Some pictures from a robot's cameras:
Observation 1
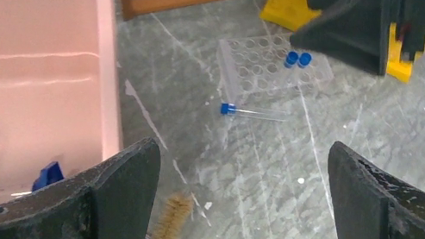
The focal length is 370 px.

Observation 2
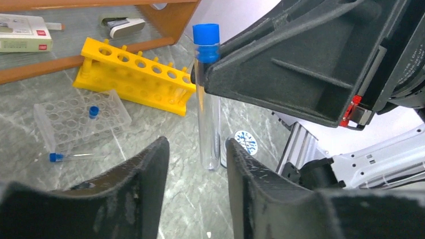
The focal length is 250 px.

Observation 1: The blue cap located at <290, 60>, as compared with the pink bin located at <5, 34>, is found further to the right in the image.
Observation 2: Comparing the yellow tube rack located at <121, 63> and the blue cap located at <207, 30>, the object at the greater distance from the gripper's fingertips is the yellow tube rack.
